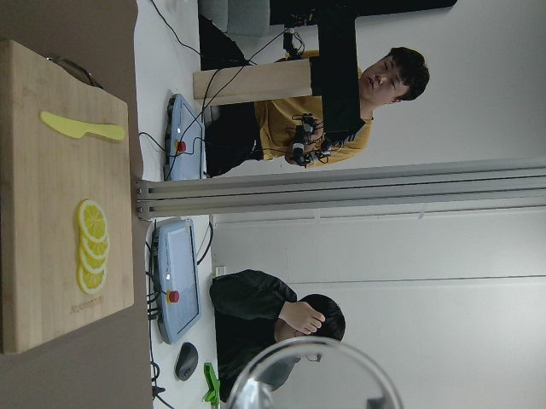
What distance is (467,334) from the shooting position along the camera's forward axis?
245.1cm

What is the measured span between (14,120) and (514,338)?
2.818 metres

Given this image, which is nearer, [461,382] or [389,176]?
[389,176]

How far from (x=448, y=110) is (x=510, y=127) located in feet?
1.262

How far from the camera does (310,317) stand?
1306mm

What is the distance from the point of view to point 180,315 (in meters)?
1.029

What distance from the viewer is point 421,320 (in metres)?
2.486

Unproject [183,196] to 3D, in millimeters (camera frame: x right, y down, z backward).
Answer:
(-153, -11, -667)

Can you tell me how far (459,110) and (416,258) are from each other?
962 millimetres

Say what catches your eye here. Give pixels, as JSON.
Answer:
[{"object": "clear cup", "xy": [316, 379]}]

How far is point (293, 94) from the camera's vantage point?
52.19 inches

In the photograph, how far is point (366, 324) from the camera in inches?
99.68

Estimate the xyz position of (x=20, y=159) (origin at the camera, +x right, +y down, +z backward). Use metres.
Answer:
(-0.268, -0.046, -0.417)

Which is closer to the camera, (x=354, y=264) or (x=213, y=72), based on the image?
(x=213, y=72)

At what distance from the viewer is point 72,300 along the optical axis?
1.592ft

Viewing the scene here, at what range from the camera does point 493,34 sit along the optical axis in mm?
2407

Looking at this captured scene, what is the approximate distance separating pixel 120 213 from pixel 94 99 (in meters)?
0.170
